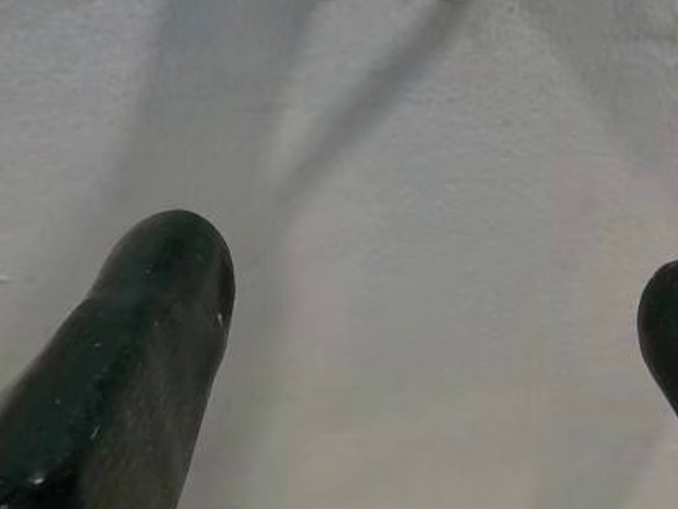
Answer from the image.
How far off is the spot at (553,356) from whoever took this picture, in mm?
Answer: I'd say 378mm.
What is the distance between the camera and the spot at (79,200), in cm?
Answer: 27.5cm, roughly.
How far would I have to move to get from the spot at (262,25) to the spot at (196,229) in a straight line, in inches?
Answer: They're about 6.6in apart.
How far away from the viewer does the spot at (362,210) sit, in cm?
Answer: Roughly 29.9cm.
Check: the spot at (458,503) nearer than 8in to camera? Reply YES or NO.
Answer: NO
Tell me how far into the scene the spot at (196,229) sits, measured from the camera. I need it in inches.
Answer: Somewhere near 3.9in.
